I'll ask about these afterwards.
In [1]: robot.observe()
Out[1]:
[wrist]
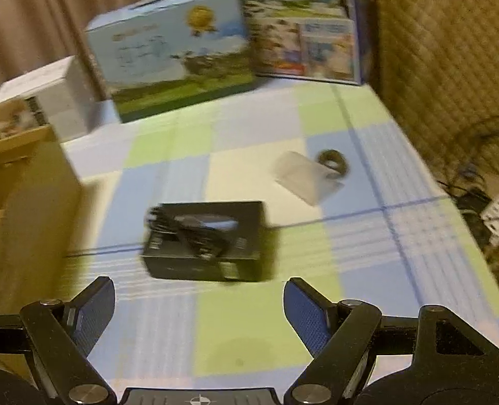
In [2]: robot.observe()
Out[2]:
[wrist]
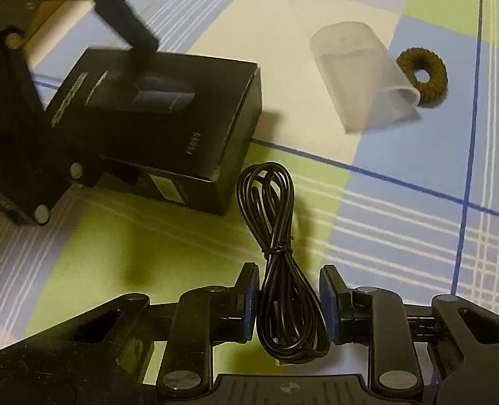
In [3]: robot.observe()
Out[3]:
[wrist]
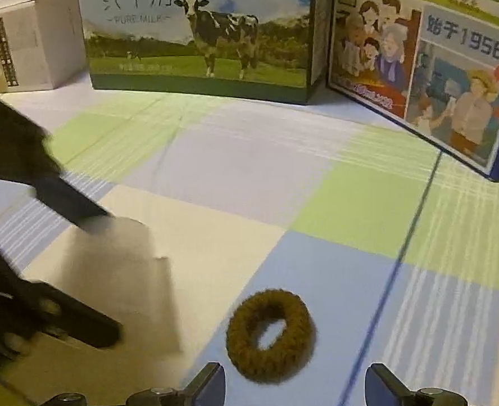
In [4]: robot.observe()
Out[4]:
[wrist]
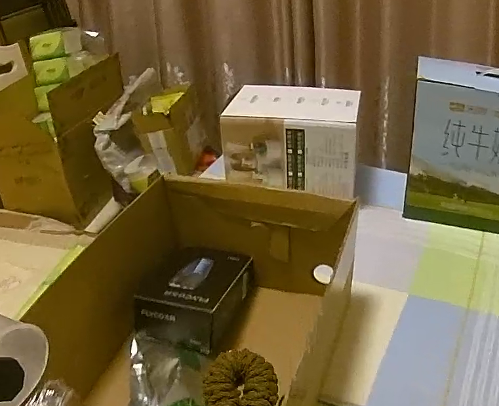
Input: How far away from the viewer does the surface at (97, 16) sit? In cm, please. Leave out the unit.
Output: 182.4
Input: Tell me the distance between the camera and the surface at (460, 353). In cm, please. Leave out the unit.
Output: 44.8
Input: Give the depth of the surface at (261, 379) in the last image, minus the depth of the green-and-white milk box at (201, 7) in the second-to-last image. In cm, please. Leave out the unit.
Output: -25.6
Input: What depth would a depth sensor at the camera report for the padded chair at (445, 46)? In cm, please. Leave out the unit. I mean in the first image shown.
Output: 69.9
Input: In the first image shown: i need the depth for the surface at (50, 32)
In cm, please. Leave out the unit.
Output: 140.4
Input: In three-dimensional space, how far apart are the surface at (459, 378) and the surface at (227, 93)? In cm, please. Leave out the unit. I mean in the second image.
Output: 17.1
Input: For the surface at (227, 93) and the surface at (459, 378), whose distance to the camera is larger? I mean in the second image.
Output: surface at (227, 93)
